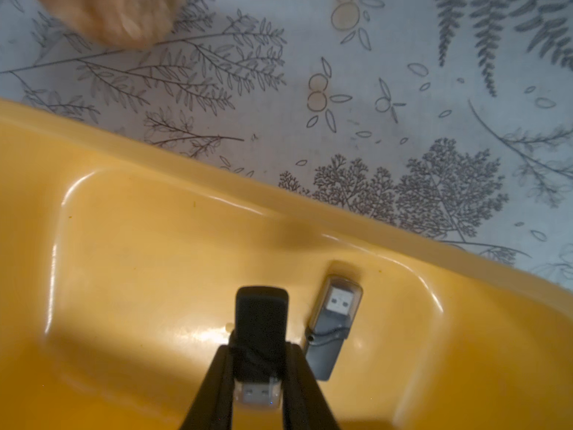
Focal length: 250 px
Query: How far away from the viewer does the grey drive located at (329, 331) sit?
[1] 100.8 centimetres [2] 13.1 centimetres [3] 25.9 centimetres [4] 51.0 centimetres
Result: 2
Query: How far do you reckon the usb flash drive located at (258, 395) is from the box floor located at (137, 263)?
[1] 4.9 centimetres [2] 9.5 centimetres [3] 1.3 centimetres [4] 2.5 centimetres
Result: 2
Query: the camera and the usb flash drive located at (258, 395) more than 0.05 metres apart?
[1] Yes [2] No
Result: 1
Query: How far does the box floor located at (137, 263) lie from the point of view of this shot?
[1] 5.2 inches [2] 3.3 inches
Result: 1
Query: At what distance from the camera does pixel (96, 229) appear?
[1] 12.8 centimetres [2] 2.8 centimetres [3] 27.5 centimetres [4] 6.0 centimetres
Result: 1
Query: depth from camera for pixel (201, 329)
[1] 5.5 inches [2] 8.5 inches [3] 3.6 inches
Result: 1
